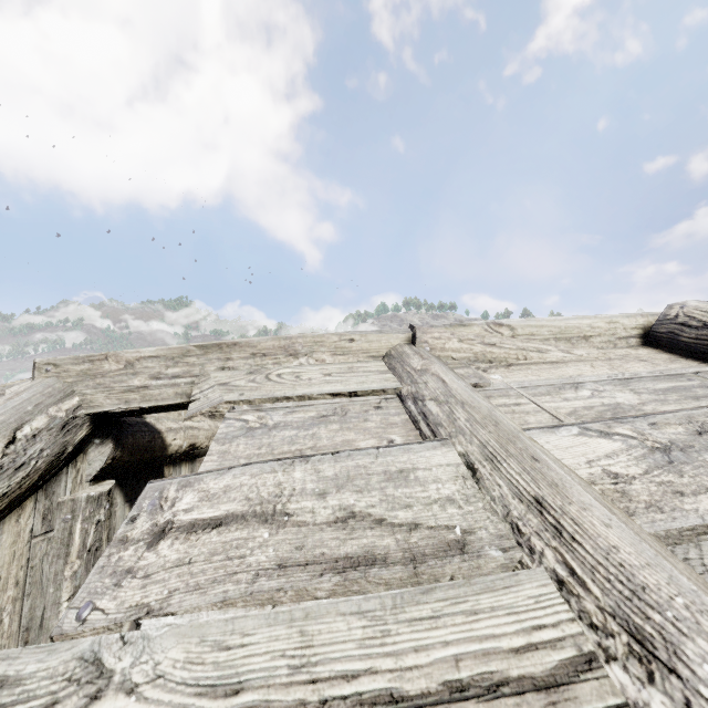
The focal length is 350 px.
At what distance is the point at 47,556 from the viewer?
2.07 meters

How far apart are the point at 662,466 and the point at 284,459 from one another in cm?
132

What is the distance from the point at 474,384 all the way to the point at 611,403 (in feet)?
2.19

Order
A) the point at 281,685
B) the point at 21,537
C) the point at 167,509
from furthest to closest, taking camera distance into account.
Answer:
1. the point at 21,537
2. the point at 167,509
3. the point at 281,685

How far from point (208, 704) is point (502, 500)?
0.85m

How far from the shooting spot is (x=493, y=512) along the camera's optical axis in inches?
41.6

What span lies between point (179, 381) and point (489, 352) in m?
2.14

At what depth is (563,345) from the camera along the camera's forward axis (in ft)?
8.45

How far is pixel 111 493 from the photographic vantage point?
247cm

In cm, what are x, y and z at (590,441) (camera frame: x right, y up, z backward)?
(90, -33, -134)

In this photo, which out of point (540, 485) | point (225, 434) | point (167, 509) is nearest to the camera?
point (540, 485)

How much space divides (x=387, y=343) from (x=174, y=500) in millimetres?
1689

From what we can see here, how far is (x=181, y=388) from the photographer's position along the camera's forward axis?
2.41 metres

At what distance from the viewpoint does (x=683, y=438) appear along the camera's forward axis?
52.1 inches

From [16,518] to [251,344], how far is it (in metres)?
1.55

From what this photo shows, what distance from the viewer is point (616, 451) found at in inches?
50.3

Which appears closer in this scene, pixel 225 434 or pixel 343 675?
pixel 343 675

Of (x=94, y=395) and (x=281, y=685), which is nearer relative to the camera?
(x=281, y=685)

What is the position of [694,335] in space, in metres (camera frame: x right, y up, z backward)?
(2.28, 0.12, -2.38)

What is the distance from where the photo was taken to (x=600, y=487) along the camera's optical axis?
1118 mm

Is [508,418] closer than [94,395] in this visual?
Yes

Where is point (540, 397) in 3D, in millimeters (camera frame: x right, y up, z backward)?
(1000, -234, -1899)

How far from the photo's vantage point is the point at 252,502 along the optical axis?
117 centimetres
